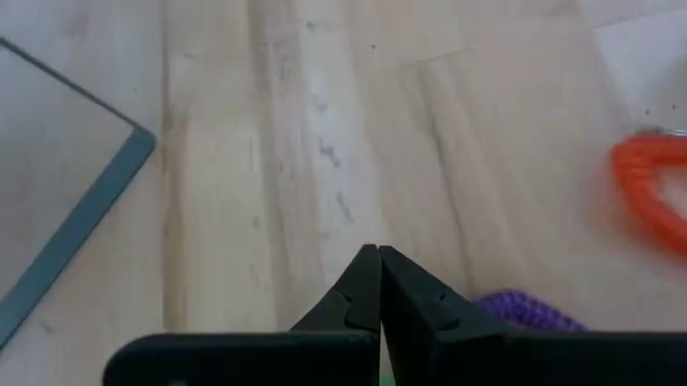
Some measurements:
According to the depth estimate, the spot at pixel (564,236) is 11.8 centimetres from the camera.
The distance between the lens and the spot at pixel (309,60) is 15.9 centimetres.
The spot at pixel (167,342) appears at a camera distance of 3.4 centimetres.
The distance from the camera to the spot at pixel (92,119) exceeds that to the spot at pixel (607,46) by 4.4 centimetres.
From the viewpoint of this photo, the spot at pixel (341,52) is 15.7 centimetres away.
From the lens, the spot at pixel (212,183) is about 15.2 centimetres away.
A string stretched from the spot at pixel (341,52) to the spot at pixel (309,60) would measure 1.5 centimetres.
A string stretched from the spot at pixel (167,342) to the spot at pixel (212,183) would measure 12.6 centimetres.
